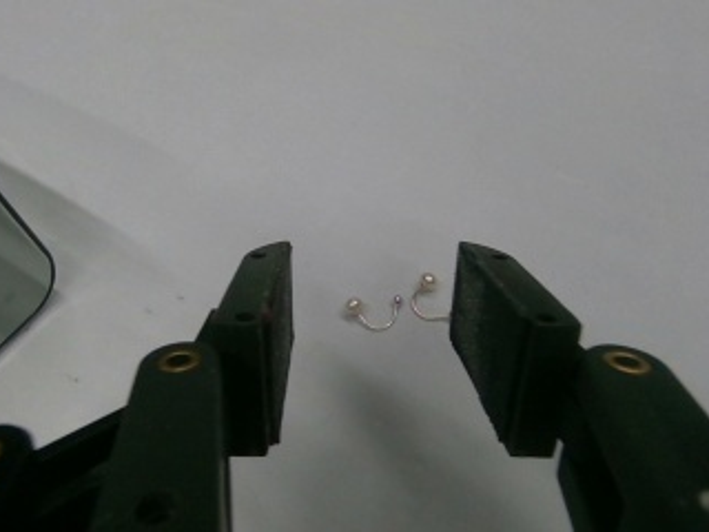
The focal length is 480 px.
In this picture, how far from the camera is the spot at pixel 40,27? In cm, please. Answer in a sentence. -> Along the camera's viewing axis, the spot at pixel 40,27 is 22.9 cm out.
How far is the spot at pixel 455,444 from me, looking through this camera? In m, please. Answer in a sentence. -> The spot at pixel 455,444 has a depth from the camera of 0.124 m.
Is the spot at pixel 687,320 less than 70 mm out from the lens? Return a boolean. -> false
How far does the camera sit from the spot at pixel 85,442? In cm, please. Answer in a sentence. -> The spot at pixel 85,442 has a depth from the camera of 6.3 cm.
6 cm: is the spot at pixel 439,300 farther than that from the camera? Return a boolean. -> true
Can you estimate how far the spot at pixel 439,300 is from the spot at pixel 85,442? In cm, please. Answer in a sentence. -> The distance of the spot at pixel 85,442 from the spot at pixel 439,300 is about 10.6 cm.
